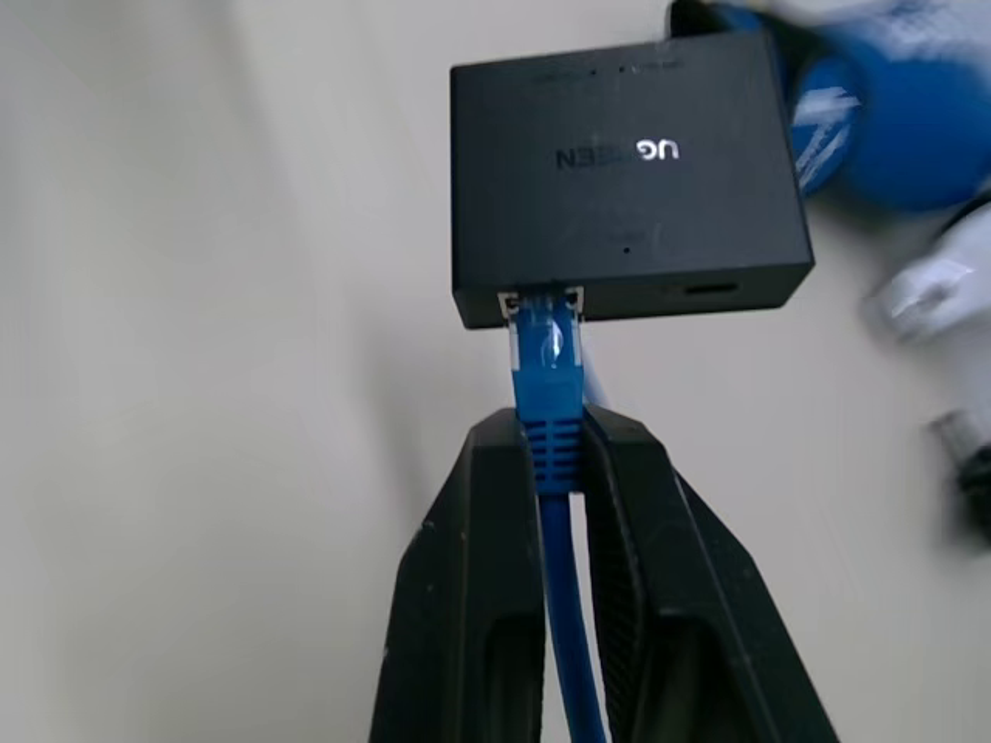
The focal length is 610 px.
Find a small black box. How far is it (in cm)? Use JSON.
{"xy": [624, 174], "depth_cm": 9.6}
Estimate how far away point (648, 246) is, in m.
0.092
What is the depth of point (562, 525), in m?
0.092
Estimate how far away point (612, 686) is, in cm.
7.1
